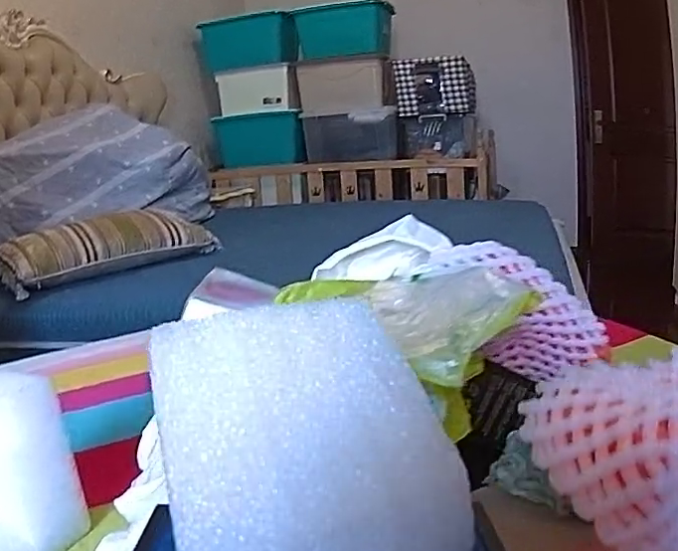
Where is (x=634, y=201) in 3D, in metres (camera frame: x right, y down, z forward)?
(1.949, -0.545, 3.722)

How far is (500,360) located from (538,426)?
155 millimetres

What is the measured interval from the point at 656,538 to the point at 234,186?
381.9cm

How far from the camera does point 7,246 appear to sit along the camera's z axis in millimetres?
1472

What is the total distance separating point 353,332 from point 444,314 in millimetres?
84

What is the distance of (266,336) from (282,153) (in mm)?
3682

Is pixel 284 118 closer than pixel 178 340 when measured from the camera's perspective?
No

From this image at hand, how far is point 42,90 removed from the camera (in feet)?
7.679

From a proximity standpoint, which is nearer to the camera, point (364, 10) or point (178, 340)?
point (178, 340)

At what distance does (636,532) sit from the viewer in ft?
0.463

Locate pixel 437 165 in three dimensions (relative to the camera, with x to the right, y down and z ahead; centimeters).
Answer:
(55.8, -63.2, 342.4)

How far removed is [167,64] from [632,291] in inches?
119.85

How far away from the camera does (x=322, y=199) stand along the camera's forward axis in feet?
12.076

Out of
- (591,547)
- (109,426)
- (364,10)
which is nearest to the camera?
(591,547)

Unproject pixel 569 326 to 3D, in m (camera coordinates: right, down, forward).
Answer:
(0.122, 0.024, 0.309)

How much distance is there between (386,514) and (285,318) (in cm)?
5.1

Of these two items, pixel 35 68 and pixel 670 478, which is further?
pixel 35 68

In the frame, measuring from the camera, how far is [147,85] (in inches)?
122.21

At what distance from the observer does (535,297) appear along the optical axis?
0.668 ft

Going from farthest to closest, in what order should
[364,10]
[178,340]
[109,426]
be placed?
[364,10], [109,426], [178,340]

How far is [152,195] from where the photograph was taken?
216.5 cm

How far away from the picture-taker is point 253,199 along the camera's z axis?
146.91 inches

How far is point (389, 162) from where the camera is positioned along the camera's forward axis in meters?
3.494
